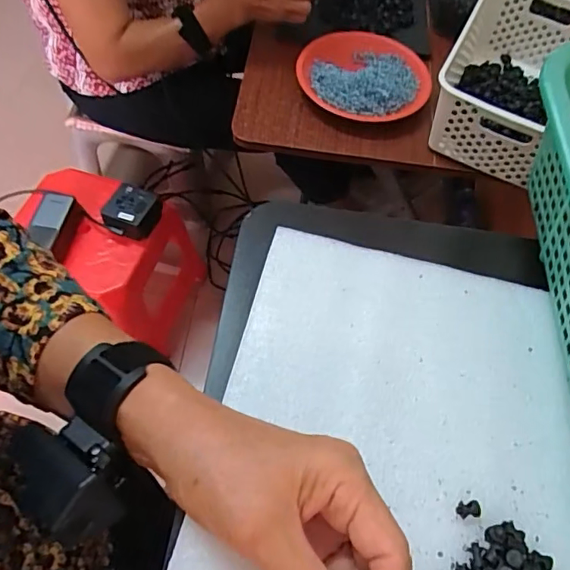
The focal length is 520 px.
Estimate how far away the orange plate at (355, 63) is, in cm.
76.4
